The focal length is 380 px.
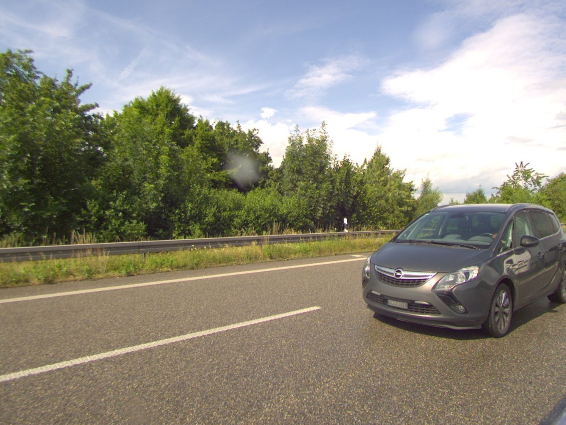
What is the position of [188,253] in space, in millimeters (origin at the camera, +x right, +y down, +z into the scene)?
(-2684, 1109, 10675)

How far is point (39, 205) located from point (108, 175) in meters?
2.47

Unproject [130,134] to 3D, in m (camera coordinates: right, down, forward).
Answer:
(-5.76, -2.82, 14.30)

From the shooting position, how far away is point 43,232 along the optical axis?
11.1m

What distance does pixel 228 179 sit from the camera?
20.0 meters

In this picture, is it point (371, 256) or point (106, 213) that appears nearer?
point (371, 256)

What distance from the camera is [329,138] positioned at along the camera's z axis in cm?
1994

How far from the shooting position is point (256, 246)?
12425mm

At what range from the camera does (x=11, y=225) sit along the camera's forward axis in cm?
1084

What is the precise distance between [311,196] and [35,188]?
11.3 meters

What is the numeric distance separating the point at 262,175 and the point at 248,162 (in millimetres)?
1218

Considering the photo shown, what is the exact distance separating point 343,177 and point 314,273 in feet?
34.0

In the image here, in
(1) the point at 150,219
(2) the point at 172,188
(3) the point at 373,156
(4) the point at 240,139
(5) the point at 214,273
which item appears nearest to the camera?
(5) the point at 214,273

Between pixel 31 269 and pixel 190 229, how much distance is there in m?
6.08

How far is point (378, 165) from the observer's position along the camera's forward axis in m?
28.1

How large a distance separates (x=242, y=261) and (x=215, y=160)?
902 cm

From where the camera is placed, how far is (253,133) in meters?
25.7

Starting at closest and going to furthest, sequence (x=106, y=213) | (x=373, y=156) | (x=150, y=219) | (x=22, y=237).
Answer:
(x=22, y=237) < (x=106, y=213) < (x=150, y=219) < (x=373, y=156)

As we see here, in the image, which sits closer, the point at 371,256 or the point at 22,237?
the point at 371,256

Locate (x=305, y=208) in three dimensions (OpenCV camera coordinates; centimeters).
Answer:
(107, -21, 1798)

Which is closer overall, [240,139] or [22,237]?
[22,237]

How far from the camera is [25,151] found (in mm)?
11198

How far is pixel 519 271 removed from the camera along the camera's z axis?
4.86 m
